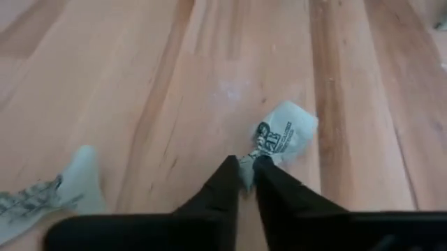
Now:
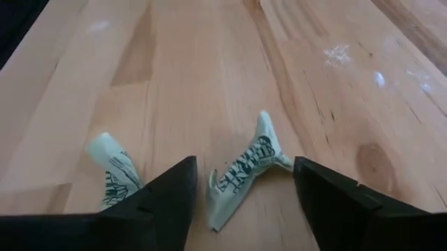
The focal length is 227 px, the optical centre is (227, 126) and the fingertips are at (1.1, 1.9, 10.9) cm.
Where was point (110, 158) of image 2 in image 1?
out of view
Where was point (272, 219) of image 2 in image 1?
out of view
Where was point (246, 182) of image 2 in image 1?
[30, 216]
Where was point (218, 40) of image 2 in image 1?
[123, 34]
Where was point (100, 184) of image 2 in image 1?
out of view
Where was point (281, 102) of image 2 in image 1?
[136, 125]
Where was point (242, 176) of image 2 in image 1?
[18, 210]
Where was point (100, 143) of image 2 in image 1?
out of view
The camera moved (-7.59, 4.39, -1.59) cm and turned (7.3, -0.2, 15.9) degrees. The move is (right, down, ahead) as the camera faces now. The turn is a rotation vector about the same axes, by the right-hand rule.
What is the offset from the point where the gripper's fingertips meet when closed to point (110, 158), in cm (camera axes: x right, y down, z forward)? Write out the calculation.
In image 1: out of view, so can't triangulate
Depth ~ 10.8 cm
Right of the camera ~ -5.7 cm
Down from the camera ~ 1.6 cm
Offset = (right, down, depth) - fingertips = (-5.7, 1.6, 10.8) - (1.1, 1.9, 10.9) = (-6.8, -0.3, -0.1) cm
Between the fingers? no
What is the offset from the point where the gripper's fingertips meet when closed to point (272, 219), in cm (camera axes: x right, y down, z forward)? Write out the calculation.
In image 1: out of view, so can't triangulate
Depth ~ 9.8 cm
Right of the camera = (x - centre x) * depth / focal length = (272 - 227) * 9.8 / 227 = 1.9 cm
Down from the camera = (y - centre y) * depth / focal length = (219 - 126) * 9.8 / 227 = 4.0 cm
Offset = (right, down, depth) - fingertips = (1.9, 4.0, 9.8) - (1.1, 1.9, 10.9) = (0.8, 2.1, -1.1) cm
Between the fingers? maybe
